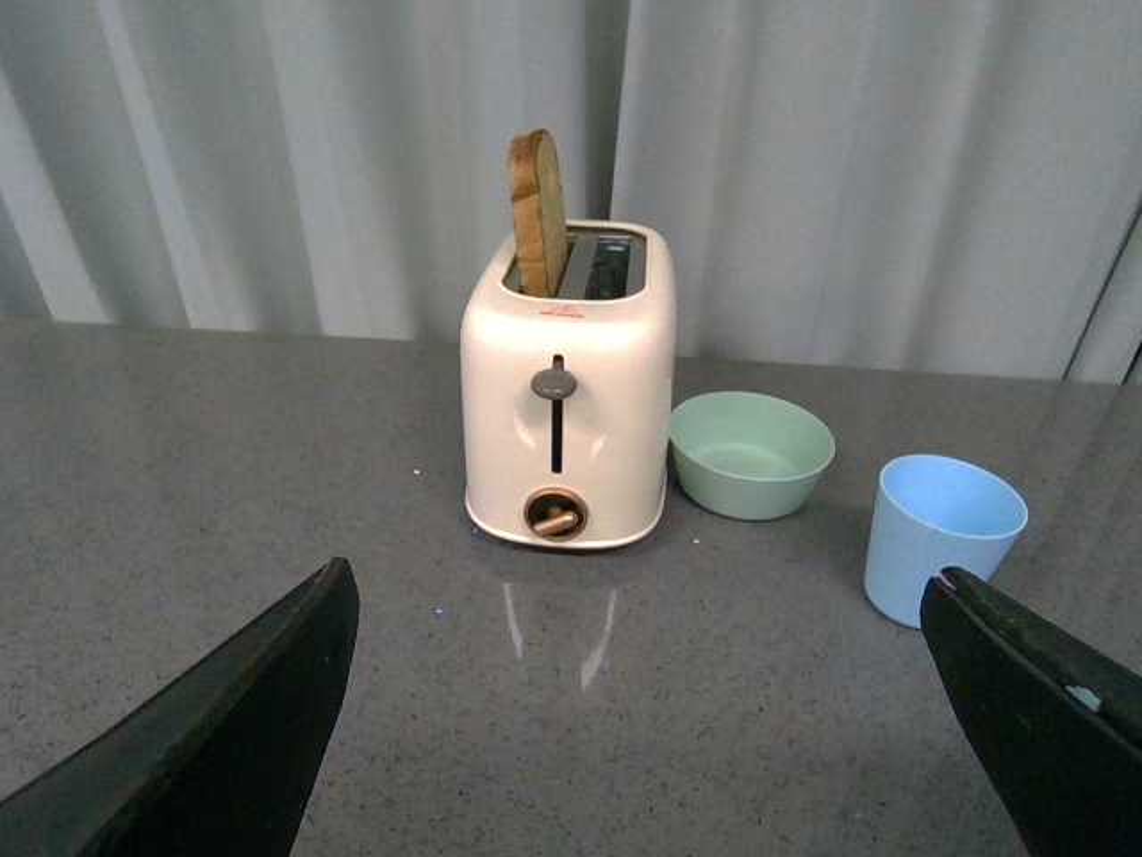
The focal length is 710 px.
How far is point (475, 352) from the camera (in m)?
0.395
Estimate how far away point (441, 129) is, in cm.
64.4
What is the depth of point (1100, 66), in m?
0.569
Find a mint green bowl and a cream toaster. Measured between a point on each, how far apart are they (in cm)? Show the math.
Mint green bowl: pixel (752, 450), depth ~ 57.4 cm
Cream toaster: pixel (564, 374), depth ~ 37.1 cm
Gap across the image ~ 15.5 cm
Depth gap = 57.4 - 37.1 = 20.3 cm
Total distance = sqrt(gap across the image**2 + depth gap**2) = sqrt(15.5**2 + 20.3**2) = 25.5 cm
